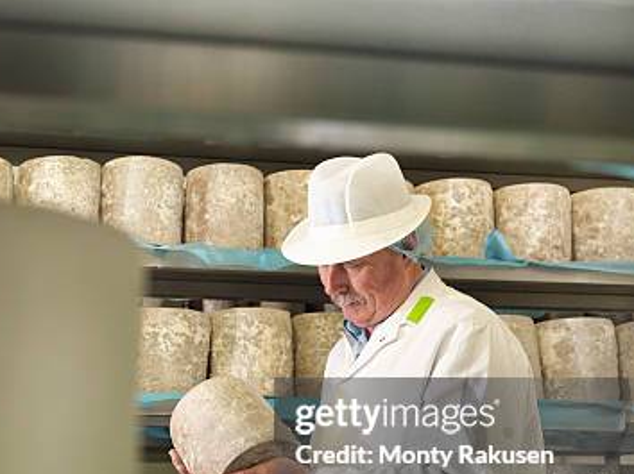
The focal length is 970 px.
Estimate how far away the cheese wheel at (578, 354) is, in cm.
247.1
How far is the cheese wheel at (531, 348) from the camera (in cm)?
244.9
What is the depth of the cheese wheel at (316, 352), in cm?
235.4
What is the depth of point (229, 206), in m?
2.350
